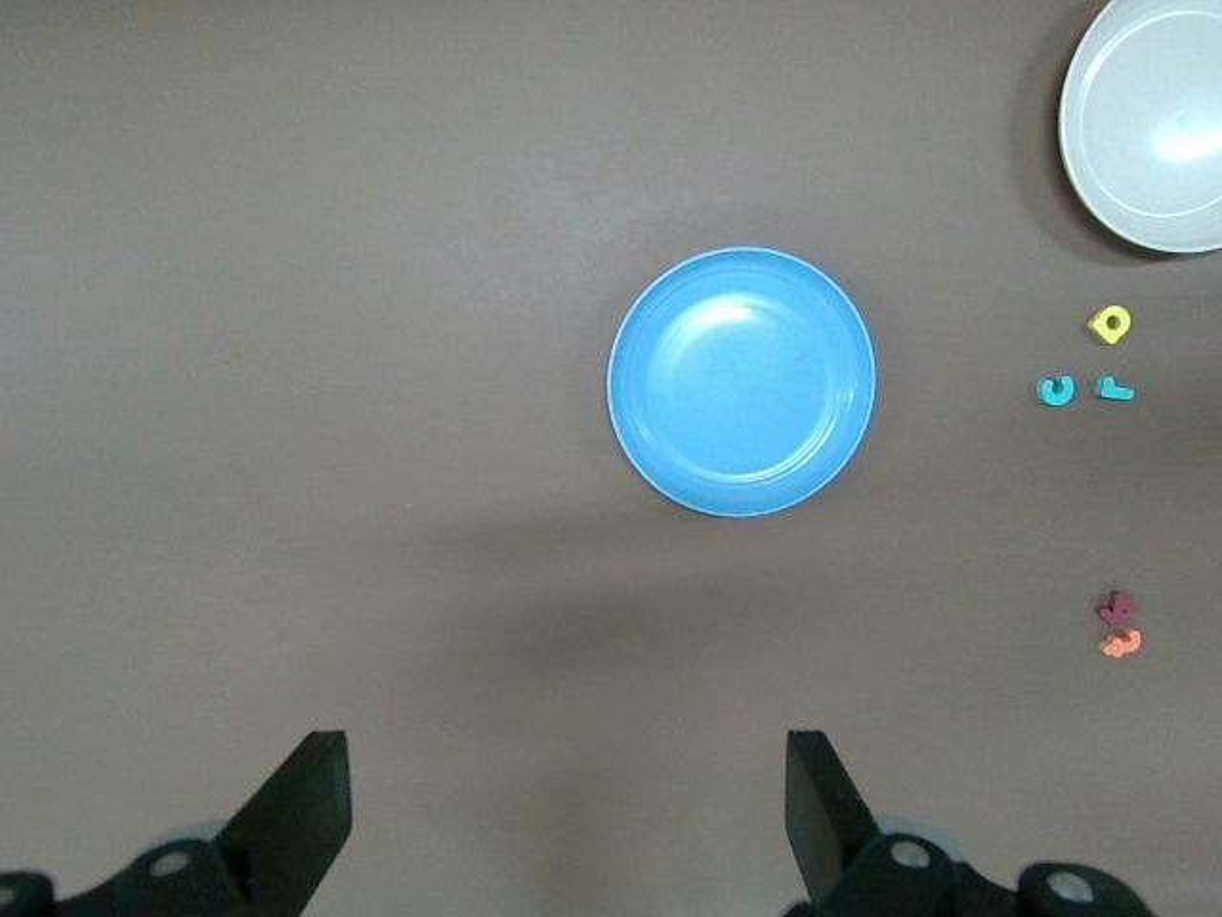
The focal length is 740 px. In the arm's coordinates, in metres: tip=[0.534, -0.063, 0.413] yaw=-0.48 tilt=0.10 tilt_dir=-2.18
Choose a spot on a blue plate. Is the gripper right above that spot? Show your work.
Blue plate: at (739, 373)
Going straight down, the gripper lands at: (610, 445)
Offset right in the picture ≈ 0.099 m
Offset up in the picture ≈ 0.054 m
Picture right, in the arm's axes = (cos(yaw), sin(yaw)) = (cos(-0.48), sin(-0.48)) = (0.887, -0.462)
Picture up, in the arm's axes = (-sin(yaw), cos(yaw)) = (0.462, 0.887)
Move = offset right * picture right + offset up * picture up = 0.099 * (0.887, -0.462) + 0.054 * (0.462, 0.887) = (0.113, 0.002) m
Goal = tip + move = (0.534, -0.063) + (0.113, 0.002) = (0.647, -0.061) m
Distance to move = sqrt(0.113^2 + 0.002^2) = 0.113 m
Lined up (within 0.02 m)? 0.113 >= 0.02, so no
